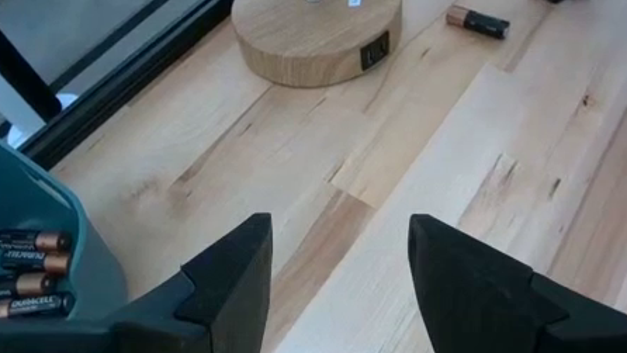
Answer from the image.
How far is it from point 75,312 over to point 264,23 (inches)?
9.6
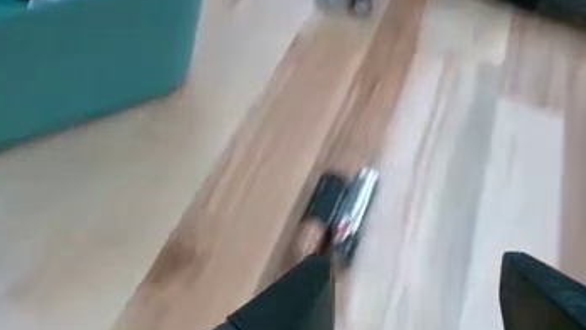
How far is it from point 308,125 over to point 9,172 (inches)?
5.5
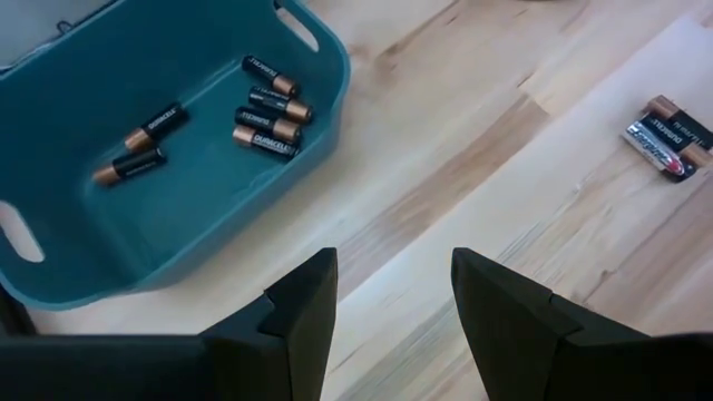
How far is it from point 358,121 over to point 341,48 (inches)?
3.2
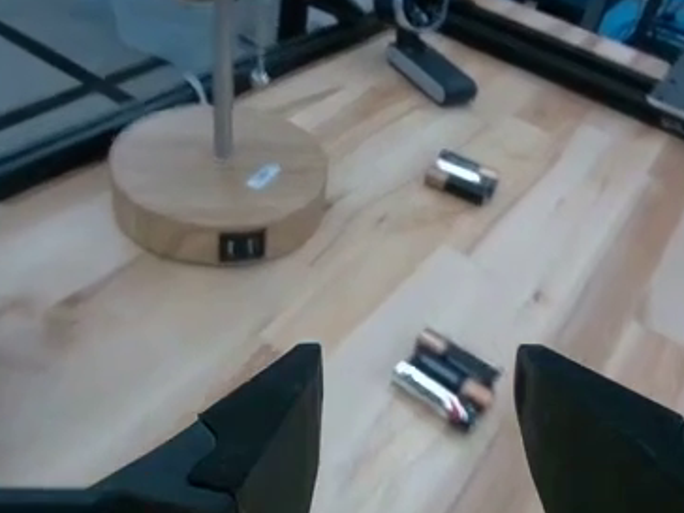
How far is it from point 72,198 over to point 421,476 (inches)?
11.0
